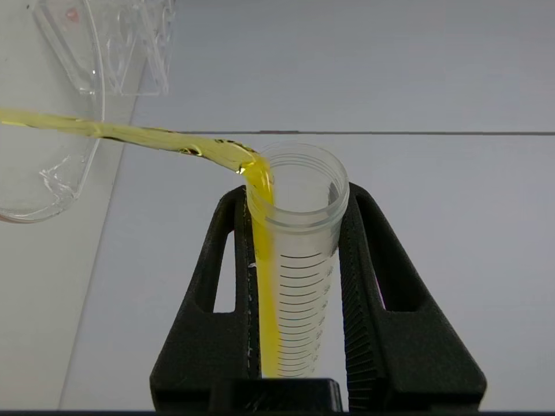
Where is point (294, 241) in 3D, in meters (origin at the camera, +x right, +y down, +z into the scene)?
(0.005, 0.010, 0.111)

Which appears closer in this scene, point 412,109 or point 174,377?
point 174,377

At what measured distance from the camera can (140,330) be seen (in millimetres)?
317

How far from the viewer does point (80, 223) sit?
0.323 metres

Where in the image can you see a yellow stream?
[65,124]

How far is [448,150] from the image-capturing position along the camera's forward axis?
402 millimetres

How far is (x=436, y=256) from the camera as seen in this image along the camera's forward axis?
0.352 m

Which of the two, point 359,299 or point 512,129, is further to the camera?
point 512,129

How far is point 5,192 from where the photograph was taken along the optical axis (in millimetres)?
227

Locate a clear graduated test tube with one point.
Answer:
[298,242]

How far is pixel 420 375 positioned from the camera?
68 millimetres

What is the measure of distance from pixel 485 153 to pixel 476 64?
0.123m

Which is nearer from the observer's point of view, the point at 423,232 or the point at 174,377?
the point at 174,377

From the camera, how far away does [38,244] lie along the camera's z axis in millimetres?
261

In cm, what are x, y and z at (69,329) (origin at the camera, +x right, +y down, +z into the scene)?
(-17.2, 10.0, 30.1)

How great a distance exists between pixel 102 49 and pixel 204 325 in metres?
0.330

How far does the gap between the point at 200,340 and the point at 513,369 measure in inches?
12.81

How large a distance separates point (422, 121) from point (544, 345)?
241mm

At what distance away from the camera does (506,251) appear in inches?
13.82
